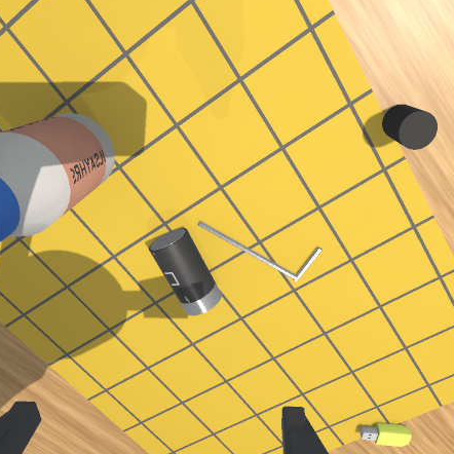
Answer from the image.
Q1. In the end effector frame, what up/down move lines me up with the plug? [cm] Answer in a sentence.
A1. The TCP, moving up or down in the tool frame to center on the plug, needs to go 16.9 centimetres down.

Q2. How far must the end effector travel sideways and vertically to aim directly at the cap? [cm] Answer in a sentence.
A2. For the TCP to aim directly at the cap, the required in-plane correction is 10.4 centimetres to the right and 7.0 centimetres up.

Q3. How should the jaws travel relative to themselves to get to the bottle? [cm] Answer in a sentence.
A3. For the tool tip to get to the bottle, move it 5.8 centimetres to the left, 5.9 centimetres up and 5.9 centimetres forward.

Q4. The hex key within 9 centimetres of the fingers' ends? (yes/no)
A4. No

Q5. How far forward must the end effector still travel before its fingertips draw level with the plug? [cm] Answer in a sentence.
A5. Looking down the gripper's axis, the fingertips are behind the plug by 12.5 centimetres.

